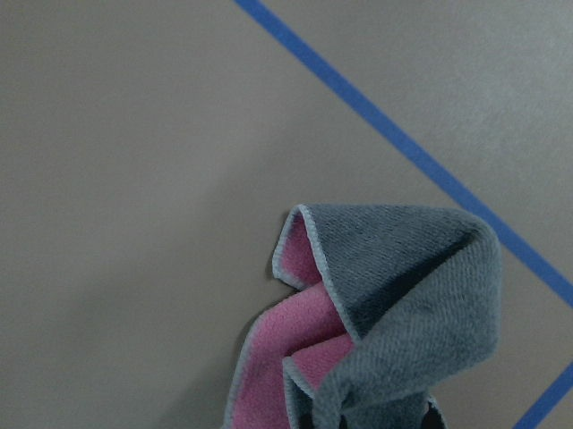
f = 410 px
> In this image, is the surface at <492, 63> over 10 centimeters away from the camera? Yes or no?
Yes.
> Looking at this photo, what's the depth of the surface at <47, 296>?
23.1 centimeters from the camera.
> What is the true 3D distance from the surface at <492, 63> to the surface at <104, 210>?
It comes to 23.5 centimeters.
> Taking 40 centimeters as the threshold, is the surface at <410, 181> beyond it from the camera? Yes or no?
No.
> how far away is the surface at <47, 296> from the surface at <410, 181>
Estimated: 21.3 centimeters.
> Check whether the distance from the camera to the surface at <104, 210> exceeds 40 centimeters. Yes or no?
No.
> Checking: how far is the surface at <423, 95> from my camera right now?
That's 23.4 centimeters.
